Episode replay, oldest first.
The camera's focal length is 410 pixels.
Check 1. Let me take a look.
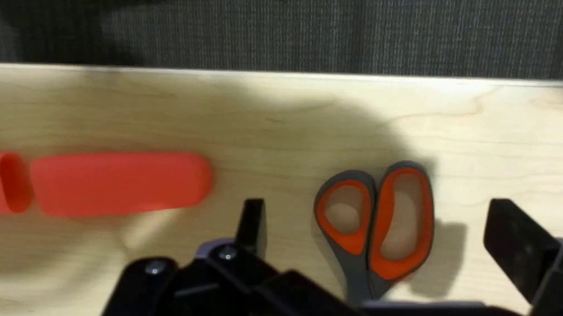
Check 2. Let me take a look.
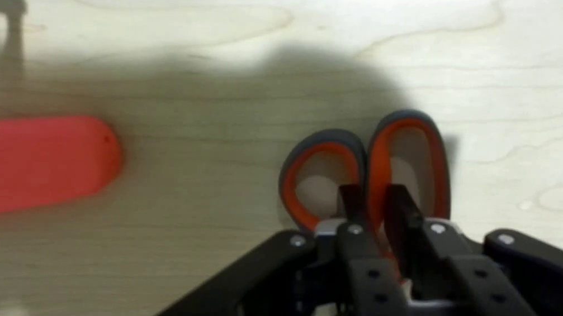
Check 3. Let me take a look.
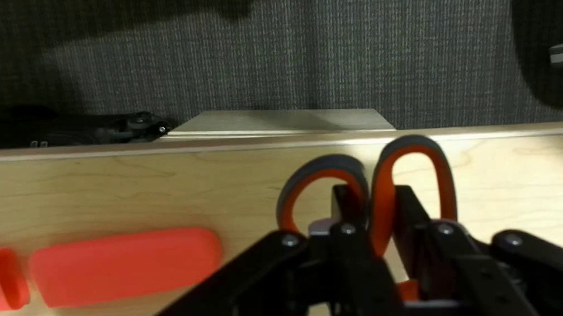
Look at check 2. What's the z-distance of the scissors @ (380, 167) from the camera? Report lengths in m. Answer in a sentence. The estimated depth of the scissors @ (380, 167) from the camera is 0.167 meters.
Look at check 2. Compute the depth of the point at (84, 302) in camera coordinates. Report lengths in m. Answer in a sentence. Along the camera's viewing axis, the point at (84, 302) is 0.216 meters out.
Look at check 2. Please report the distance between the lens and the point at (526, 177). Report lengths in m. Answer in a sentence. The camera is separated from the point at (526, 177) by 0.176 meters.
